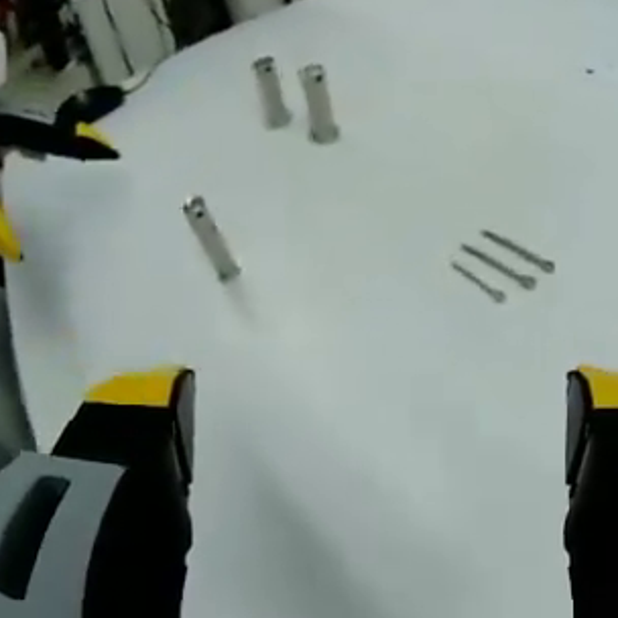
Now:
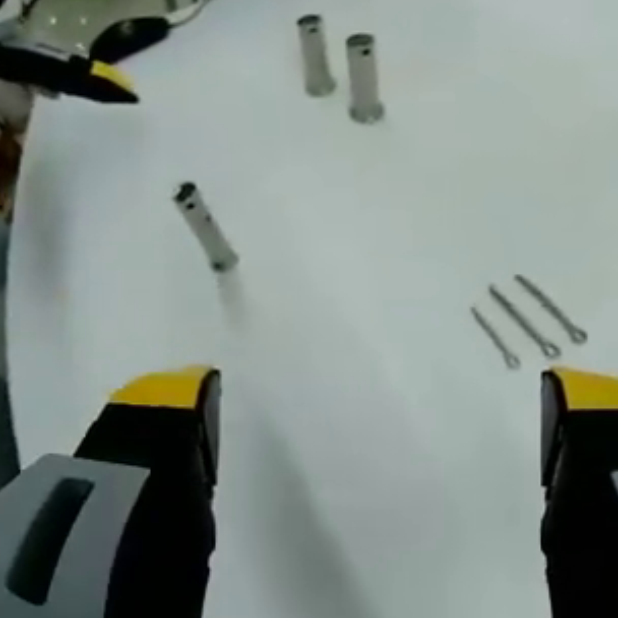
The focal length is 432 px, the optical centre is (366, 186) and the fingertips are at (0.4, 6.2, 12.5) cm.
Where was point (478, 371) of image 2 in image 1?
[466, 313]
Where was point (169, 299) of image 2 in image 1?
[182, 314]
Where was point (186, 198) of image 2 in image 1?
[194, 207]
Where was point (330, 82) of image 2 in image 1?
[286, 114]
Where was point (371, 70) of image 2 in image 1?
[324, 96]
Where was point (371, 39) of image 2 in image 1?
[321, 68]
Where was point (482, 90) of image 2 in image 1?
[420, 101]
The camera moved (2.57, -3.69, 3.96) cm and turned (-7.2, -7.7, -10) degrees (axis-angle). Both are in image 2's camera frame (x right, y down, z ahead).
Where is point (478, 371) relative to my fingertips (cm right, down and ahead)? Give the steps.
In image 1: (466, 313)
Lens distortion: too large to triangulate
Estimated depth ≈ 19.1 cm
Right of the camera ≈ 5.4 cm
Down from the camera ≈ 9.0 cm
Offset = (right, down, depth) − fingertips = (5.4, 9.0, 19.1) − (0.4, 6.2, 12.5) = (5.0, 2.8, 6.6) cm
Between the fingers? no
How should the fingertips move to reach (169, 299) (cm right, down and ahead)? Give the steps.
In image 1: (182, 314)
Lens distortion: significant, but it mostly cancels in the depth
With the camera's turn undone = (182, 314) rotated by (7.2, 7.7, 10) degrees = (237, 226)
Parallax in y = 226 − 299 = -73 px
Pixels from centre = 226 − 186 = 40 px
Depth = (focal length × move down − pixels from centre × move ahead) ÷ parallax = (432 × (-3.69) − 40 × 3.96) ÷ (-73) = (-1594.08 − 158.4) ÷ (-73) = -1752.48 ÷ (-73) = 24.0 cm
Right of the camera ≈ -12.1 cm
Down from the camera ≈ 7.0 cm
Offset = (right, down, depth) − fingertips = (-12.1, 7.0, 24.0) − (0.4, 6.2, 12.5) = (-12.5, 0.8, 11.5) cm
Between the fingers? no
